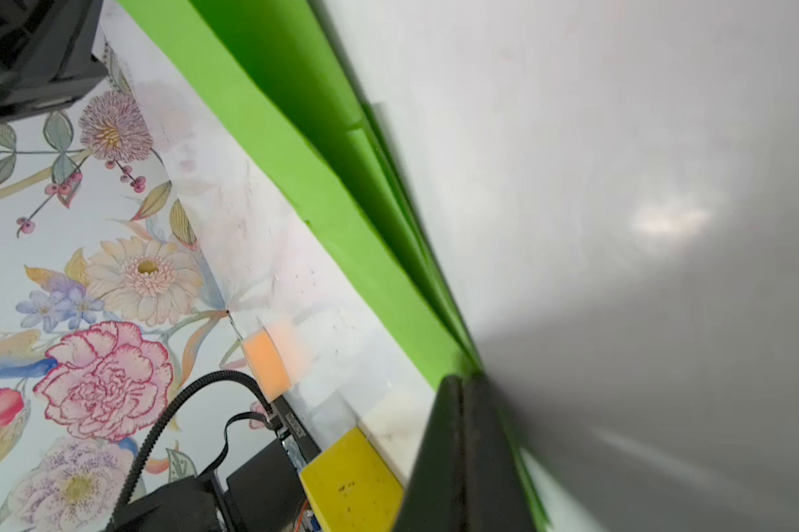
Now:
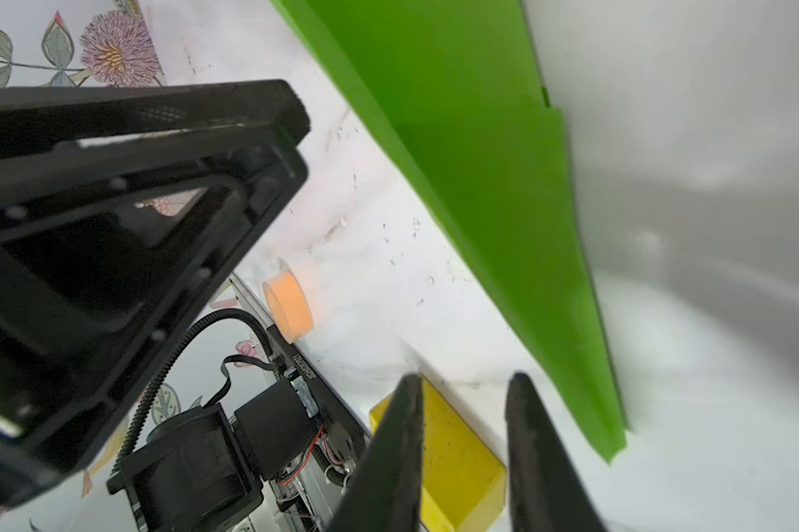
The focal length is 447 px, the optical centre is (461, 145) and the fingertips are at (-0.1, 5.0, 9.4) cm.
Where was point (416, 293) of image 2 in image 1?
[332, 344]
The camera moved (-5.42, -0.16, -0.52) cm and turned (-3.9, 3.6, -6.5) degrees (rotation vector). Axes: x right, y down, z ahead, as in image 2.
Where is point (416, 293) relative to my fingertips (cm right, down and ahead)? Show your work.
Match in image 1: (332, 344)
Lens distortion: small
With the camera's turn undone = (332, 344) rotated by (3.9, -3.6, 6.5) degrees = (285, 295)
Disparity in x = 285 - 416 = -131 px
Pixels from centre = 285 - 461 = -176 px
Depth = (focal length × move right - pixels from centre × move ahead) / disparity = (447 × (-5.42) - (-176) × (-0.52)) / (-131) = (-2422.74 - 91.52) / (-131) = -2514.26 / (-131) = 19.2 cm
Right of the camera ≈ -1.9 cm
Down from the camera ≈ 6.0 cm
From the fingertips = (right, down, depth) - fingertips = (-1.9, 6.0, 19.2) - (-0.1, 5.0, 9.4) = (-1.8, 1.0, 9.8) cm
Would the fingertips close on that exact spot? no
